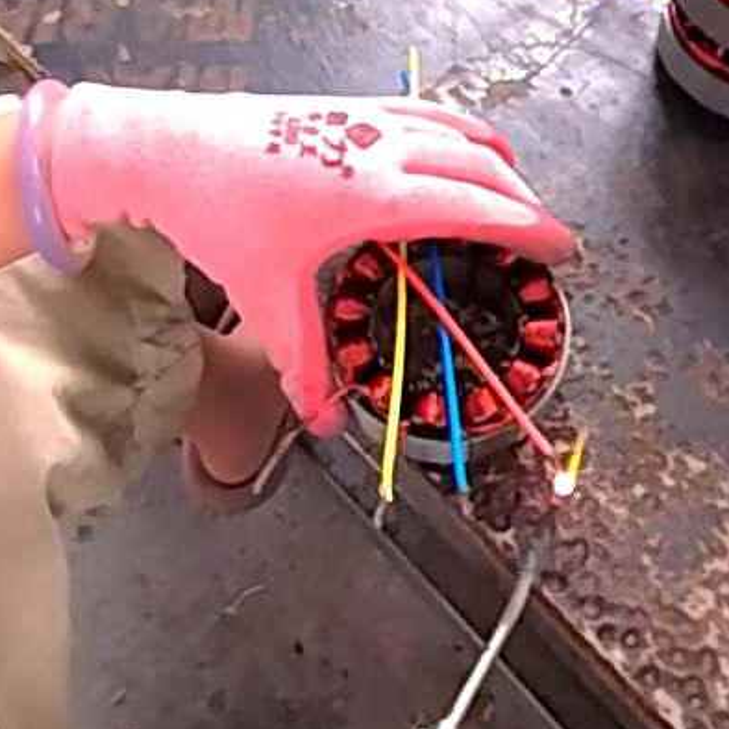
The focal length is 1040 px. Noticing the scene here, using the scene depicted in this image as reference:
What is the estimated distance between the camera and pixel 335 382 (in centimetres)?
37.6

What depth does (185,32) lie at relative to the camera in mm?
479

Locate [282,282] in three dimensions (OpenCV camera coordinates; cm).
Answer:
(-2.8, -3.0, 36.1)

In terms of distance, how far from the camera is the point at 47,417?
0.45 metres

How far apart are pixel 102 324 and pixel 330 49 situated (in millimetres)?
175

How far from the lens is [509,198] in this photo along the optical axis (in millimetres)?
364

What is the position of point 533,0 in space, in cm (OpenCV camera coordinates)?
(8.1, -17.3, 46.9)

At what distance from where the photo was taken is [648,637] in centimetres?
36.5

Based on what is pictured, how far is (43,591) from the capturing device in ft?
1.60

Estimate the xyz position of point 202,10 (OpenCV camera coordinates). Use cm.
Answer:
(-7.9, -17.3, 48.3)

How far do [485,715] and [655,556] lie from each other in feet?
1.79

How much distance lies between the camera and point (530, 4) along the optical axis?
470 mm

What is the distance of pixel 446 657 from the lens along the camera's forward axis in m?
0.91

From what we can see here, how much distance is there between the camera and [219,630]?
0.95 meters

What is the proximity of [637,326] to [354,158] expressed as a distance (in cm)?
13.5
